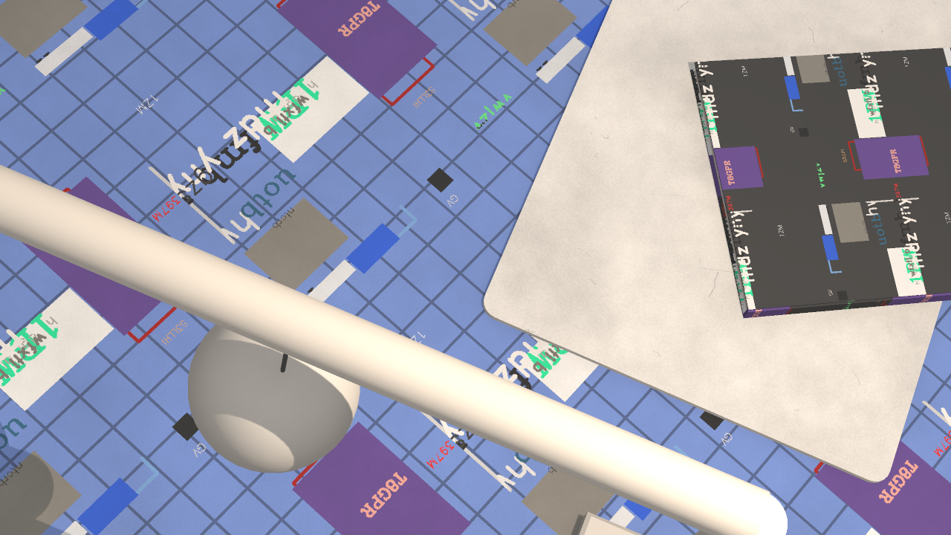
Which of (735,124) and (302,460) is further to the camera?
(735,124)

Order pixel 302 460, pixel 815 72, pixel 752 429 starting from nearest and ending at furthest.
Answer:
pixel 302 460
pixel 752 429
pixel 815 72

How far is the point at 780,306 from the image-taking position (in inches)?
34.94

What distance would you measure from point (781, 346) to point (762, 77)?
0.145 meters

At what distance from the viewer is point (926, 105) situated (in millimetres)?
946

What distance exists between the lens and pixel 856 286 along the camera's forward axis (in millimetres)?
898

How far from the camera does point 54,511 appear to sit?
2.638 ft

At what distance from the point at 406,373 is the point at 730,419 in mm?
374

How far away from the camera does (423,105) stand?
91.2cm

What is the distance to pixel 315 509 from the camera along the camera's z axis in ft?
2.702

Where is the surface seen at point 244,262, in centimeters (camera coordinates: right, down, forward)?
(-11.1, -0.2, 86.4)

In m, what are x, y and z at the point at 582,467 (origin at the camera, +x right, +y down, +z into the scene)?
(0.031, 0.059, 0.528)

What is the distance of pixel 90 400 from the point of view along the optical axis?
826 millimetres

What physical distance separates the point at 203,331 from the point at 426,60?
0.610 ft

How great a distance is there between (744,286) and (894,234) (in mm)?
87

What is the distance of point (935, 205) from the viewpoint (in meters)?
0.924

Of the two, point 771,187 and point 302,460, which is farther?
point 771,187

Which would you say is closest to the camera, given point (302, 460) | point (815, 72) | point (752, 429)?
point (302, 460)

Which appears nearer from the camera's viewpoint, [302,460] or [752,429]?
[302,460]

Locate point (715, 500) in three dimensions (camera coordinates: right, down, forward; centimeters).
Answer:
(7.0, 6.8, 52.7)

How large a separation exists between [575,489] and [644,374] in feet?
0.222

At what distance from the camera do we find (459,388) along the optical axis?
20.74 inches

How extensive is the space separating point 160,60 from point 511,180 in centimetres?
18.5
